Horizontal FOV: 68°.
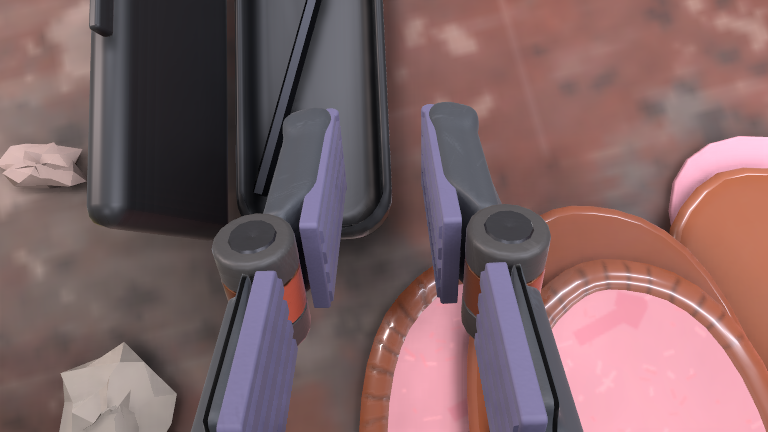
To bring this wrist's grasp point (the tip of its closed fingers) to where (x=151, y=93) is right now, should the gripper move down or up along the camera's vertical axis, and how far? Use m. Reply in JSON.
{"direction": "up", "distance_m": 0.021}

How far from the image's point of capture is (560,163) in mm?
183

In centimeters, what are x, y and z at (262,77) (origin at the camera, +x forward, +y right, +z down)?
(18.6, -3.9, -4.5)

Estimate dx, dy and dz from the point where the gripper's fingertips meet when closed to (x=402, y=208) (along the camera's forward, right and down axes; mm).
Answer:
(46, 6, 6)

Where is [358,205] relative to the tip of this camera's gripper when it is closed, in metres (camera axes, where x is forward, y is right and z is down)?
(0.044, -0.008, 0.005)

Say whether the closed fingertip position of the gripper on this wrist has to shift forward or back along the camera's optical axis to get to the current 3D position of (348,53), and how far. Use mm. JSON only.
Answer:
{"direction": "forward", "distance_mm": 51}

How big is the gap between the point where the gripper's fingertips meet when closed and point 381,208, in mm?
31

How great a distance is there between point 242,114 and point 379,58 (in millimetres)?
45

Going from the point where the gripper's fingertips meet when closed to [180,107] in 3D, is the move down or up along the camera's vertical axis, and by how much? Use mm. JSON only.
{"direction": "up", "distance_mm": 20}

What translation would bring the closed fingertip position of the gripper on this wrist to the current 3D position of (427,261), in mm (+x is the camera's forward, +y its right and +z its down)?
(44, 14, 23)

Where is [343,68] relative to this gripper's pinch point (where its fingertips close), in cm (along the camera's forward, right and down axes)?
(5.0, -1.3, -4.0)

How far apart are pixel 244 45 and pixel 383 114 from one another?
1.90 inches

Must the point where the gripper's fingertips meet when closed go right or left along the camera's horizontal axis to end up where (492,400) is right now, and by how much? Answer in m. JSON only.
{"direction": "right", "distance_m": 0.018}

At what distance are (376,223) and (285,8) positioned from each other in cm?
8.1

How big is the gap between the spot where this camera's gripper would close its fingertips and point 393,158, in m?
0.050

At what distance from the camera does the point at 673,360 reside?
154 millimetres

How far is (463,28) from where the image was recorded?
190mm

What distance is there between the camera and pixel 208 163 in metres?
0.157

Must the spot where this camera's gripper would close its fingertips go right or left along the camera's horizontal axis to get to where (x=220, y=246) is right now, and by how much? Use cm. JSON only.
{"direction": "left", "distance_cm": 2.9}

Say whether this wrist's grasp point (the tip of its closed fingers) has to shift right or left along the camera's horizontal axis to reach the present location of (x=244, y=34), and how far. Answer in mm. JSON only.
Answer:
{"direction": "left", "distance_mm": 43}
